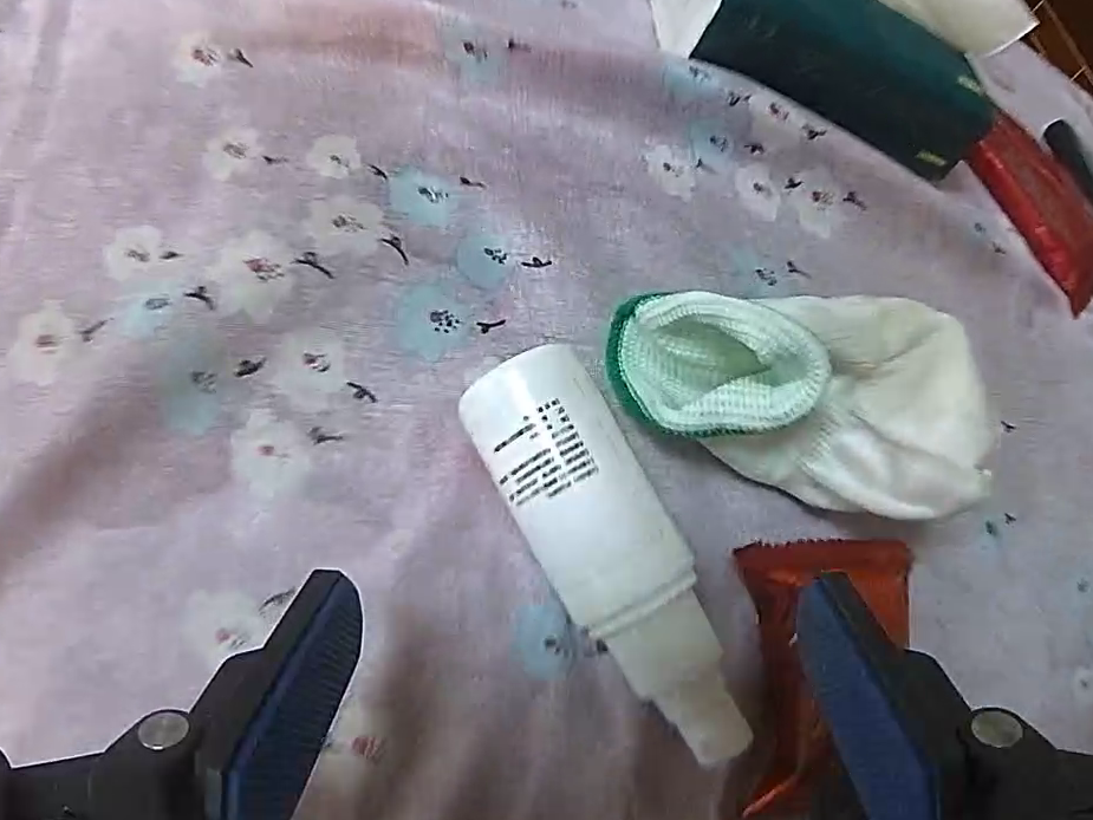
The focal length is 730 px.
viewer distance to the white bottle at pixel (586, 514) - 146 mm.
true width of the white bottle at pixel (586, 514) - 29 mm.
